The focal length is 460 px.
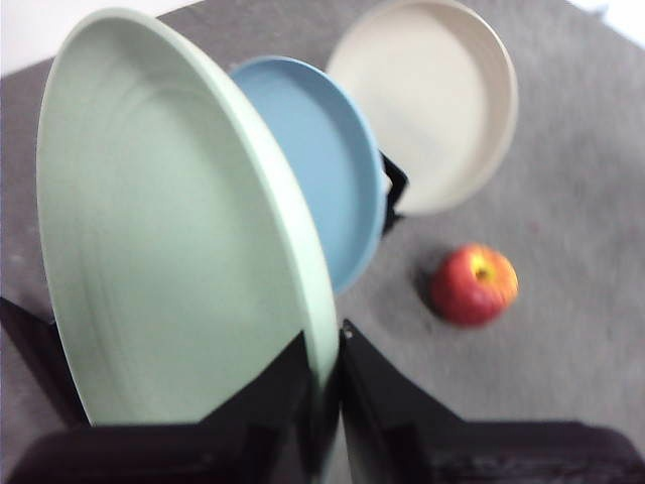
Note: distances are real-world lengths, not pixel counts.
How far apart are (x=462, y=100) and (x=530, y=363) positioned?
25.5cm

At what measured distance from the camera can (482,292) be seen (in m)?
0.39

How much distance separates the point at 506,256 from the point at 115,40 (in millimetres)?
431

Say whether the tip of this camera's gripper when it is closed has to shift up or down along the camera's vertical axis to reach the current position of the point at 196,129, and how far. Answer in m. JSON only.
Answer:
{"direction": "up", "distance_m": 0.064}

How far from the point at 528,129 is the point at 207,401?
54.9 centimetres

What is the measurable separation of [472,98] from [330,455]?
1.270 ft

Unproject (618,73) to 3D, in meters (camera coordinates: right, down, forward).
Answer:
(0.425, -0.250, 0.677)

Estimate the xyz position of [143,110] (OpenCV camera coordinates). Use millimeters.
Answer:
(-67, -48, 166)

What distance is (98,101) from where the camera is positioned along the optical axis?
175 millimetres

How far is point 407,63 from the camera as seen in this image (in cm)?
45.6

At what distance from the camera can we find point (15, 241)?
436 millimetres

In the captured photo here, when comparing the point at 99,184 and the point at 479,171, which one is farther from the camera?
the point at 479,171

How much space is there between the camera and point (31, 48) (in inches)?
21.35

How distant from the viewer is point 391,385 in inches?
3.62

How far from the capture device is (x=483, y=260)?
0.40 metres

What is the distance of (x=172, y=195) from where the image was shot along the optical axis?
0.17 metres

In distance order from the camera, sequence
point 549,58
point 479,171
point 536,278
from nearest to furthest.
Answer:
point 479,171 < point 536,278 < point 549,58

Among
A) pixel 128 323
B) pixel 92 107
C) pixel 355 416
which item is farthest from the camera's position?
pixel 128 323

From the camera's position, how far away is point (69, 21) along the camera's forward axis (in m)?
0.55

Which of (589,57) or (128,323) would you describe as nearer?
(128,323)

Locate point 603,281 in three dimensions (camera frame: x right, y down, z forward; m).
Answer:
(0.288, 0.041, 0.486)

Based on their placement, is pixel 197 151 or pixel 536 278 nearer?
pixel 197 151

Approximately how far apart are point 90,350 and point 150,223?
8.5cm

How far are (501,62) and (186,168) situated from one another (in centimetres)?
33.7

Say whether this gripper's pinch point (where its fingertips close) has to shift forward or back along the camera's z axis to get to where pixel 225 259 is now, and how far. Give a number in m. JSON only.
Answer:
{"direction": "forward", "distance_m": 0.025}

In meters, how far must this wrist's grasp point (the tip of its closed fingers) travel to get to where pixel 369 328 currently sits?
0.30

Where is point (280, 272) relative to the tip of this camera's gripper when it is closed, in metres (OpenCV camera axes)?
(-0.015, -0.018, 0.007)
